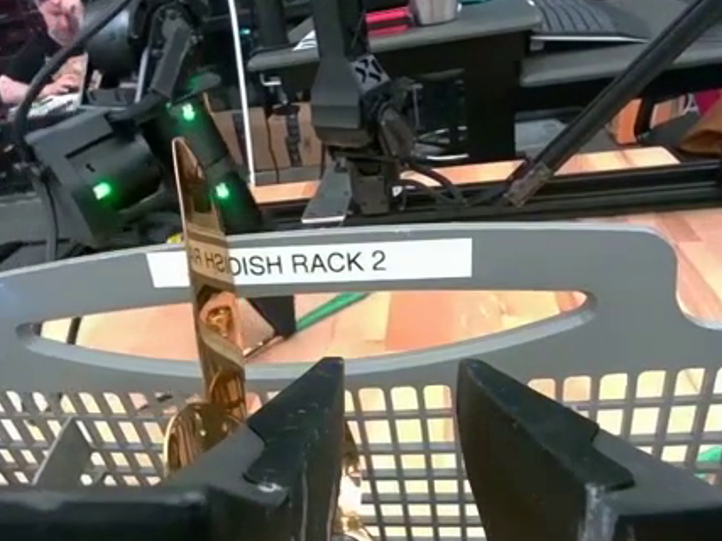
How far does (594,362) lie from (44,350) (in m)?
0.191

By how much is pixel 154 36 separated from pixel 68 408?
236 mm

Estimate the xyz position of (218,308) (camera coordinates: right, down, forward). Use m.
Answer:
(-0.043, 0.011, 0.162)

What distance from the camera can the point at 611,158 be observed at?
69.0 centimetres

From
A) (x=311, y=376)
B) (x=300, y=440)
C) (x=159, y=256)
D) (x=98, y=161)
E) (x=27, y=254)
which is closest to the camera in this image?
(x=300, y=440)

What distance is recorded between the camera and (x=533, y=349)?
0.169 meters

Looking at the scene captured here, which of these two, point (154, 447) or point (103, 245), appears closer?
point (154, 447)

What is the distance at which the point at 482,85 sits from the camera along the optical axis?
858 millimetres

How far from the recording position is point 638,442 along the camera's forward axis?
0.187 meters

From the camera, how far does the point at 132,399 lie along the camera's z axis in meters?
0.200

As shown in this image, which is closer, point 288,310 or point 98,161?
point 98,161

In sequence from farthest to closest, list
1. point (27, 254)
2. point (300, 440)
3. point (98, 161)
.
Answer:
point (27, 254) → point (98, 161) → point (300, 440)

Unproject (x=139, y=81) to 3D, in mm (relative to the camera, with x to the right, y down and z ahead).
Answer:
(-138, -117, 336)

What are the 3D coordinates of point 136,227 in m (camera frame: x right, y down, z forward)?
(-0.148, -0.028, 0.354)

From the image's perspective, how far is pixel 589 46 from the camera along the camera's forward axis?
34.99 inches

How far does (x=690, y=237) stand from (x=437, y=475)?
1.392 feet

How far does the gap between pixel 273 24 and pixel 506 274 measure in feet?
2.851

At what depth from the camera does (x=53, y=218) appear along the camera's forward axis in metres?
0.344

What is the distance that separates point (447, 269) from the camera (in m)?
0.160

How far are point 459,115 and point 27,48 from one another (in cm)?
234.7

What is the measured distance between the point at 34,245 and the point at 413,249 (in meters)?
3.359

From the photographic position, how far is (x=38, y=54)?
243.0cm

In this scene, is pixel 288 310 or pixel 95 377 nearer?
pixel 95 377
